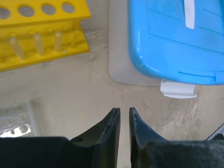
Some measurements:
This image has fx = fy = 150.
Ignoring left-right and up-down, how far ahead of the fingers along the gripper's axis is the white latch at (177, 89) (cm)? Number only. 9.4
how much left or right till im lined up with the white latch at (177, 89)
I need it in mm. 90 right
